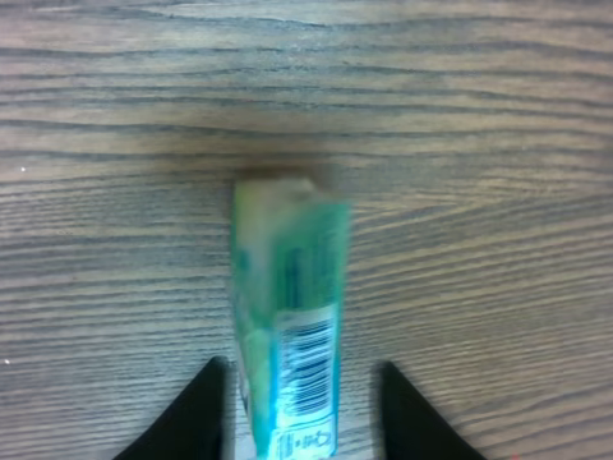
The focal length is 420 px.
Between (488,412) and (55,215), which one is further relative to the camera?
(488,412)

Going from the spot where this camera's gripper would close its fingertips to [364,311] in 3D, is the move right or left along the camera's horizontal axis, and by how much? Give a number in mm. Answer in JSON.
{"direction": "right", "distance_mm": 22}

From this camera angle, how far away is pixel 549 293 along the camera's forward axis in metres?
0.173

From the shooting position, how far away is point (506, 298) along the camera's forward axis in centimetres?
17.1

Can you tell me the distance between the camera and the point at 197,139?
142 millimetres

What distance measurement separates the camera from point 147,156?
0.466ft

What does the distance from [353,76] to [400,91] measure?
18 mm

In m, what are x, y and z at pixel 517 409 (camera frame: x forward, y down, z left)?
(0.185, 0.082, -0.096)

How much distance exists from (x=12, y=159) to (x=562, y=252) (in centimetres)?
20.9

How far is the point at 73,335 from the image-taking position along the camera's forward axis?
15.4 cm

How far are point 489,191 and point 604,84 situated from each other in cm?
5.9

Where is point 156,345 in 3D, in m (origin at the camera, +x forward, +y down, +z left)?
(0.159, 0.044, 0.057)

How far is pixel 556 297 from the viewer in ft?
0.570

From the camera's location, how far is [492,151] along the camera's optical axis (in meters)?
0.155

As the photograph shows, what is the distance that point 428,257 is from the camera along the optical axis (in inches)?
6.41

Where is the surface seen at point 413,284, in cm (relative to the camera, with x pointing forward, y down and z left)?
(16.5, 2.2, -4.3)

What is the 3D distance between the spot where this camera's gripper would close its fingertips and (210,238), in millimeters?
74

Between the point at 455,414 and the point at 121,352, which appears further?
the point at 455,414

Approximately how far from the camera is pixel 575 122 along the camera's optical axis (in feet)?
0.513

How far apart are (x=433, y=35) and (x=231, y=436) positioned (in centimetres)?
17.3

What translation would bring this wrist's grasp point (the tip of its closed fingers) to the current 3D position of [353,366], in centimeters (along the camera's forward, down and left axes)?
(7.6, 2.2, -1.8)

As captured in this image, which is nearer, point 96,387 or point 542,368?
point 96,387

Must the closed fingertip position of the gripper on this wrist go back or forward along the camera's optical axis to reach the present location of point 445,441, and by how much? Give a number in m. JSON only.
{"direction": "back", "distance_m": 0.035}

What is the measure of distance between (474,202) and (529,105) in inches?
1.62

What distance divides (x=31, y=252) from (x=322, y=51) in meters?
0.122
